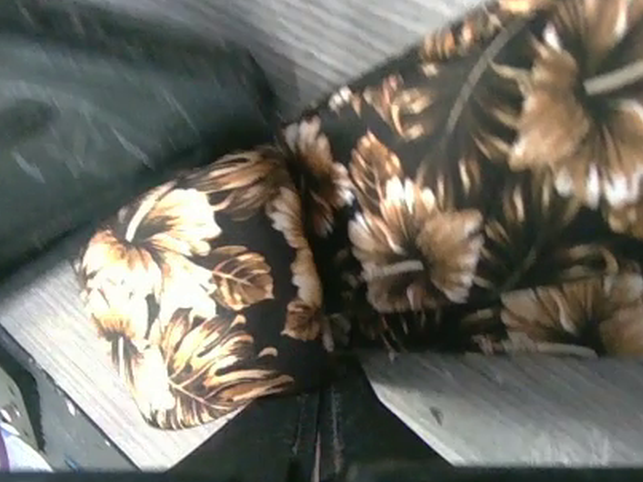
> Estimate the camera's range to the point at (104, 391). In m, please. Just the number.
0.281
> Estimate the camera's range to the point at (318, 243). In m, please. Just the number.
0.116
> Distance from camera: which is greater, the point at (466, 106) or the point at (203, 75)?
point at (203, 75)
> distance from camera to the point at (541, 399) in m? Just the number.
0.113
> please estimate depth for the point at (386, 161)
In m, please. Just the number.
0.098
